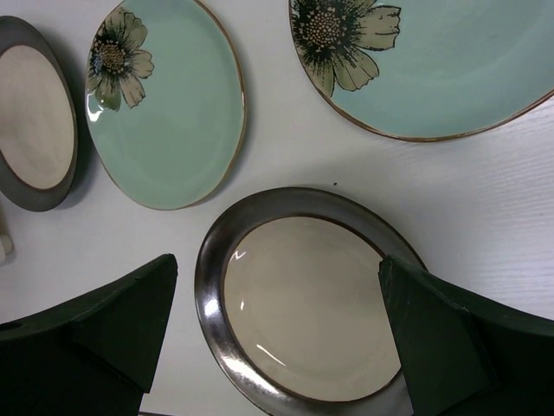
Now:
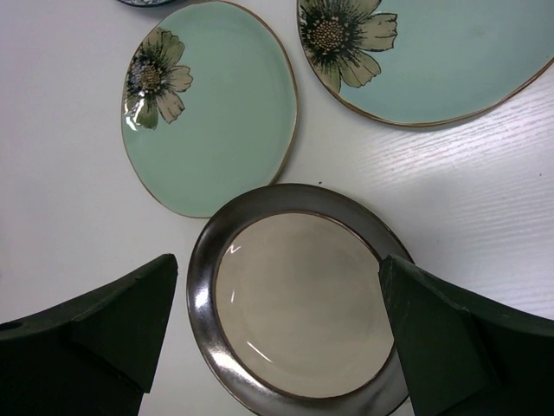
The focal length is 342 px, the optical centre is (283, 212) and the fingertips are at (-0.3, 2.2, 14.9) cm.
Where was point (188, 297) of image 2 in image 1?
[197, 305]
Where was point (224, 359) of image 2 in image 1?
[237, 363]
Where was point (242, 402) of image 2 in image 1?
[255, 403]
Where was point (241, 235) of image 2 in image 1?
[245, 240]
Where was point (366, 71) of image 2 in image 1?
[363, 73]
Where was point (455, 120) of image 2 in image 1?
[455, 137]
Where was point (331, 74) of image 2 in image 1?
[324, 74]
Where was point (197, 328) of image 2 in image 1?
[209, 334]
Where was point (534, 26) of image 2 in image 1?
out of view
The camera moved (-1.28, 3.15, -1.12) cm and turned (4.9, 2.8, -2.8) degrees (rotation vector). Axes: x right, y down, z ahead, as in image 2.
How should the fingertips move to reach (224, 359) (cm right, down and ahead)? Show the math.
In image 1: (237, 363)
Lens distortion: small
Corrected for the turn = (237, 363) rotated by (-4.9, -2.8, 2.8) degrees = (209, 398)
Shift in y = 398 − 359 = 39 px
Pixels from centre = 398 − 212 = 186 px
Depth = (focal length × move down − pixels from centre × move ahead) / shift = (342 × 3.15 − 186 × (-1.12)) / 39 = (1077.3 − (-208.32)) / 39 = 1285.62 / 39 = 33.0 cm
Right of the camera = (x − centre x) × depth / focal length = (224 − 283) × 33.0 / 342 = -5.7 cm
Down from the camera = (y − centre y) × depth / focal length = (359 − 212) × 33.0 / 342 = 14.2 cm
From the fingertips = (right, down, depth) − fingertips = (-5.7, 14.2, 33.0) − (-0.3, 2.2, 14.9) = (-5.4, 12.0, 18.1) cm
Would the fingertips close on that exact spot? no
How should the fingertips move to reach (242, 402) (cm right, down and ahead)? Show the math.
In image 1: (255, 403)
Lens distortion: small
Corrected for the turn = (255, 403) rotated by (-4.9, -2.8, 2.8) degrees = (225, 443)
Shift in y = 443 − 402 = 41 px
Pixels from centre = 443 − 212 = 231 px
Depth = (focal length × move down − pixels from centre × move ahead) / shift = (342 × 3.15 − 231 × (-1.12)) / 41 = (1077.3 − (-258.72)) / 41 = 1336.02 / 41 = 32.6 cm
Right of the camera ≈ -3.9 cm
Down from the camera ≈ 18.3 cm
From the fingertips = (right, down, depth) − fingertips = (-3.9, 18.3, 32.6) − (-0.3, 2.2, 14.9) = (-3.6, 16.1, 17.7) cm
Would the fingertips close on that exact spot? no
